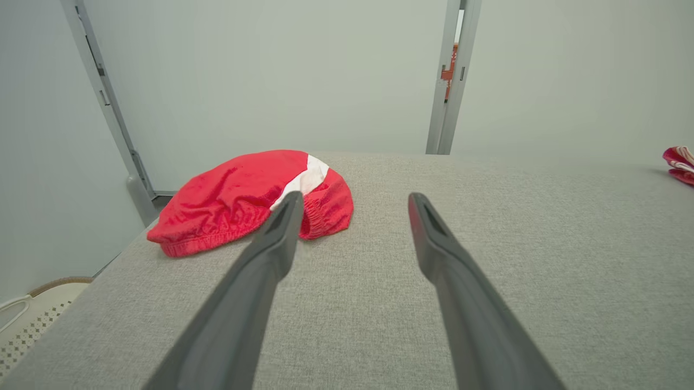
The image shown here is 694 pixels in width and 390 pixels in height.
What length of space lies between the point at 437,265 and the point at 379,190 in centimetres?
29.9

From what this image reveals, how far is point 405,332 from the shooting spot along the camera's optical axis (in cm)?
20.8

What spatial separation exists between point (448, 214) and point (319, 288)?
18.2cm

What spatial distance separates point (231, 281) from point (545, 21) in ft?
2.924

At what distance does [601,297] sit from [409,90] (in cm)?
63.7

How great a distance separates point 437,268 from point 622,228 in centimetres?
37.4

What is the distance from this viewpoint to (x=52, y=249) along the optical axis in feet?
1.661

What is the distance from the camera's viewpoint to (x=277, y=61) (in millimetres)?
723

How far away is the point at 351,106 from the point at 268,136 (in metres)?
0.278

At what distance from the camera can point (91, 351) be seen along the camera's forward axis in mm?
195

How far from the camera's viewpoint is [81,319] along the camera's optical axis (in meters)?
0.220

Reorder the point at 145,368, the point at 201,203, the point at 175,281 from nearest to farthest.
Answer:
1. the point at 145,368
2. the point at 175,281
3. the point at 201,203

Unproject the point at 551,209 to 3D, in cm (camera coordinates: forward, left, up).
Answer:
(33.5, -26.2, -3.0)

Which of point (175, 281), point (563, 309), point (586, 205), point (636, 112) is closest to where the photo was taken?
point (563, 309)

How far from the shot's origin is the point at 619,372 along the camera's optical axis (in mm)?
179

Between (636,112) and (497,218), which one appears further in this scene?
(636,112)

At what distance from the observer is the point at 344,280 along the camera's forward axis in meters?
0.246

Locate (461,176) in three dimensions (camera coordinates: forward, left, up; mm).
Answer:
(414, -178, 15)

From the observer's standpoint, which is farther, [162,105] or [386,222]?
[162,105]

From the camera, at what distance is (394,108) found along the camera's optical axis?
0.768 m

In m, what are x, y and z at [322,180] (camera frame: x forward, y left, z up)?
(0.350, 0.033, 0.008)

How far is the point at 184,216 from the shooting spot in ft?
0.960

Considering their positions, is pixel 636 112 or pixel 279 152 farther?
pixel 636 112
